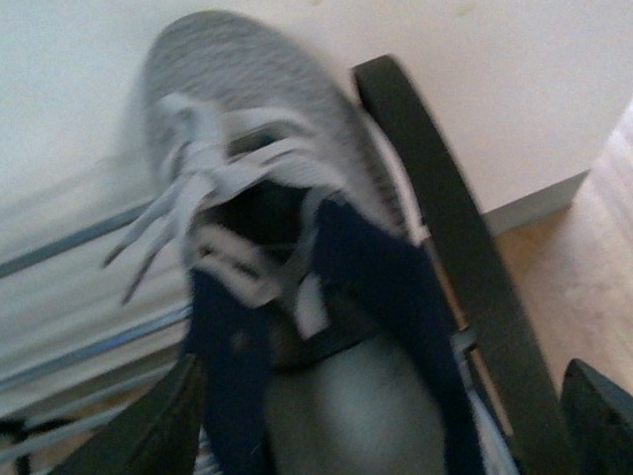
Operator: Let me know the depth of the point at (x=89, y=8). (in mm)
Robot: around 208 mm
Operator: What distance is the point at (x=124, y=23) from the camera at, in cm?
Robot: around 21.9 cm
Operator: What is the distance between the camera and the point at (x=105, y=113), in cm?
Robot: around 25.9 cm
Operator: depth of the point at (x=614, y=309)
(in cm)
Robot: around 65.8 cm
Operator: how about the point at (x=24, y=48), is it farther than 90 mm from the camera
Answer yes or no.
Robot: yes
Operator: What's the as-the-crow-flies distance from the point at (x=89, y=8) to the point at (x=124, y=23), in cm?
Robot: around 1.4 cm
